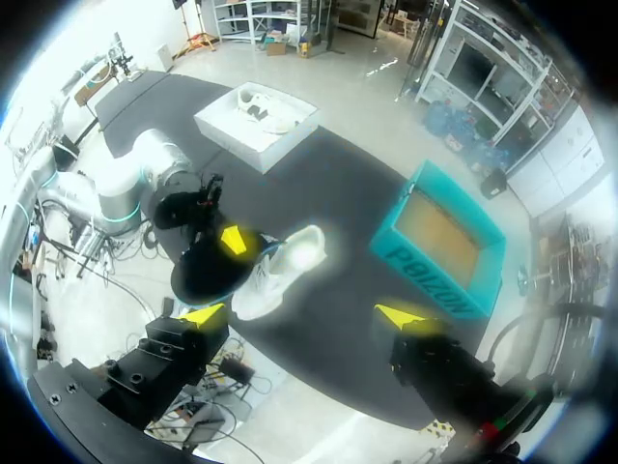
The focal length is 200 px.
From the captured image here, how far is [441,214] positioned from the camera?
58.6cm

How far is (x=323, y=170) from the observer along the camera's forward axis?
0.635 meters

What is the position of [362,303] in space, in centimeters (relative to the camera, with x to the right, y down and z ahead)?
(16.0, 18.3, 50.8)

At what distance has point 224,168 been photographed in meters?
0.633

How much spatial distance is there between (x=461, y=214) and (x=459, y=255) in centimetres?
14.1

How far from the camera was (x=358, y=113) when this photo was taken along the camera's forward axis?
74.06 inches

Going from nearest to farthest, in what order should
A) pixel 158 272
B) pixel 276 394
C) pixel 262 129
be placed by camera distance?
pixel 262 129 → pixel 276 394 → pixel 158 272

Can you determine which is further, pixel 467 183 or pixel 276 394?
pixel 467 183

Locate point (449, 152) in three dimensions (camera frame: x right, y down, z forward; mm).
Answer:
(1684, -944, 1754)

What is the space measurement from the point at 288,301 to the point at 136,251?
156.9 centimetres

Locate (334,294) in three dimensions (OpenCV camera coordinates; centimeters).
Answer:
(8.3, 15.7, 51.5)

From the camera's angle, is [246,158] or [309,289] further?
[246,158]

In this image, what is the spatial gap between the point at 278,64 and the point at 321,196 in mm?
3019

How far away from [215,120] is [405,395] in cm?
120.2

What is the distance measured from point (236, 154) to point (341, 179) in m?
0.366

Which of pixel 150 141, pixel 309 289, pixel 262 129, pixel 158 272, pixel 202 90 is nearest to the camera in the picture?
pixel 150 141

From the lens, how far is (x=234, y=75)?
2191mm

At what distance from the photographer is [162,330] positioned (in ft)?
0.205

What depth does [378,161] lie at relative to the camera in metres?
0.655

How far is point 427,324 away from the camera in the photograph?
2.78 inches

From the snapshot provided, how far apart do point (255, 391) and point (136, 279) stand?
1240mm

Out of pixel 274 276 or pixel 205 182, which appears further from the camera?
pixel 205 182

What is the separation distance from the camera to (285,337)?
18.74 inches
